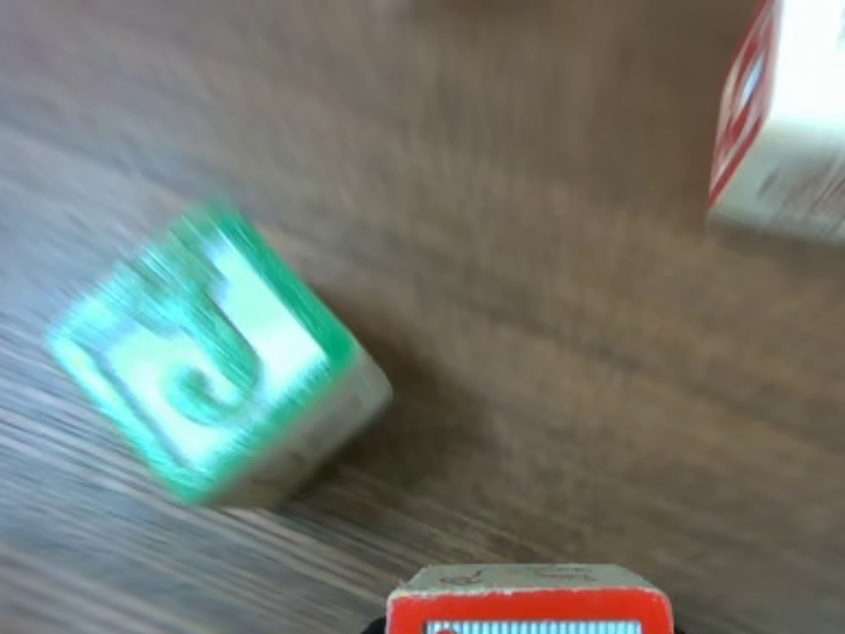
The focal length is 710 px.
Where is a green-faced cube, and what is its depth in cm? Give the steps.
Pixel: (205, 347)
Edge pixels: (133, 444), (305, 288)
Size in pixels = √((305 - 133)² + (444 - 288)²) = 232 px
True size ≈ 3.0 cm
Depth = focal length · true size / size in pixels = 710 · 3.0 / 232 = 9.2 cm
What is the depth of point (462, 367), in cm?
12.4
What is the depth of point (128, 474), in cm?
11.8
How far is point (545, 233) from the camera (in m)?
0.129
